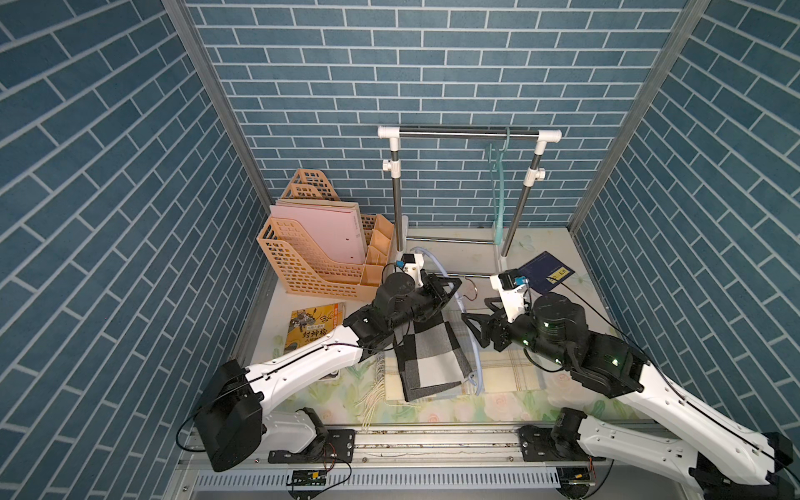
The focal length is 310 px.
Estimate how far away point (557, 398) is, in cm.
83.0
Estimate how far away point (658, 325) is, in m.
0.841
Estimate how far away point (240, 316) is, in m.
0.995
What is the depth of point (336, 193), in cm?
109.8
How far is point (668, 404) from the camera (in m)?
0.427
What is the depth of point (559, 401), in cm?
82.8
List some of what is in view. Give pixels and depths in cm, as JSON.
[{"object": "pink file folder", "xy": [338, 235], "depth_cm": 92.3}]
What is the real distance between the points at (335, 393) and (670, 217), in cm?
100.4
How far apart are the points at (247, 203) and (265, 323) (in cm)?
40.8
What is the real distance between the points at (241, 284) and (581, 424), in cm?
101.8
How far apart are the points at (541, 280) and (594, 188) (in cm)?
38.7
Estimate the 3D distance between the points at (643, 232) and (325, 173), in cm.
100.5
